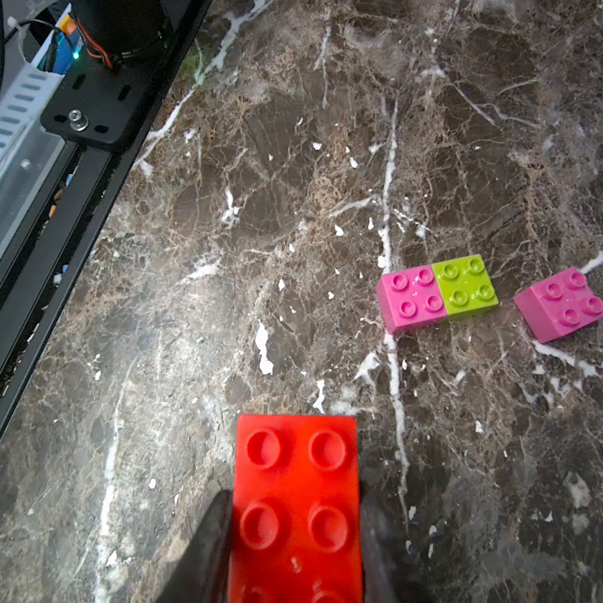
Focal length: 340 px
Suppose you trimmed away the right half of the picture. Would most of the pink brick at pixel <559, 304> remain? No.
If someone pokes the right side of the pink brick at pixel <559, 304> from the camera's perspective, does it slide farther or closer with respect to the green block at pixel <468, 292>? Closer.
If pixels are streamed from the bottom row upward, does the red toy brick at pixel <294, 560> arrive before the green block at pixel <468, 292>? Yes.
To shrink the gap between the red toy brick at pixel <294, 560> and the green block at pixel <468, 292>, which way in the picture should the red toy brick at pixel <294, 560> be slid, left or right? Right.
